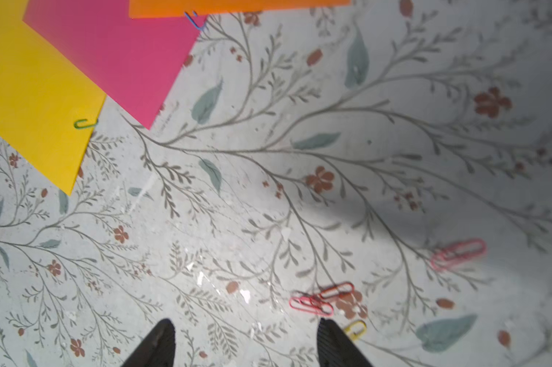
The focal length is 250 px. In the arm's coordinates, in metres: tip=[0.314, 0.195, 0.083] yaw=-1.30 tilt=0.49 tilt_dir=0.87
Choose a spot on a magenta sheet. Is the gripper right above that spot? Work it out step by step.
Magenta sheet: at (129, 54)
Where the gripper would land: (281, 269)
Error right in the image ≈ -0.115 m
Error up in the image ≈ 0.141 m
Image right, in the arm's axes = (cos(yaw), sin(yaw)) = (cos(-1.30), sin(-1.30)) = (0.267, -0.964)
Image up, in the arm's axes = (-sin(yaw), cos(yaw)) = (0.964, 0.267)
Move = error right · image right + error up · image up = -0.115 · (0.267, -0.964) + 0.141 · (0.964, 0.267) = (0.105, 0.149) m
Target = tip + move = (0.314, 0.195) + (0.105, 0.149) = (0.419, 0.344) m
Distance to move = √(0.105² + 0.149²) = 0.182 m
Lined up (within 0.02 m)? 0.182 ≥ 0.02, so no
